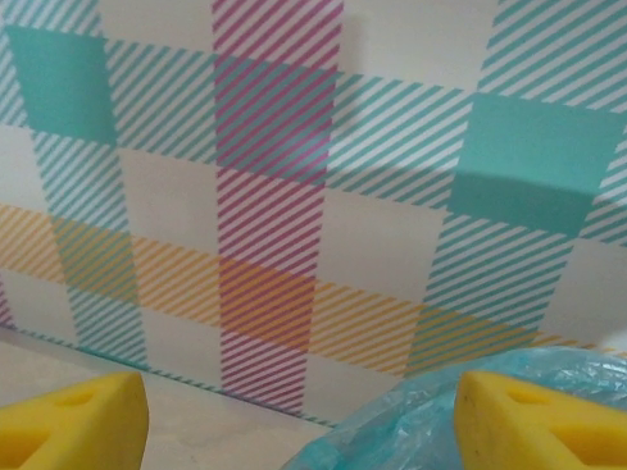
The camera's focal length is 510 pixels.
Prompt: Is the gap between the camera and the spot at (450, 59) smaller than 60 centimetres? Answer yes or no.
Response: yes

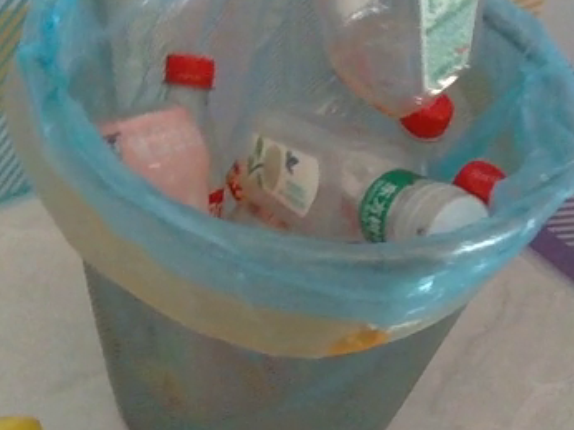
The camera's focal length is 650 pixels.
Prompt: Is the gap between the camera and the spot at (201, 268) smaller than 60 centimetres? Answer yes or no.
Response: yes

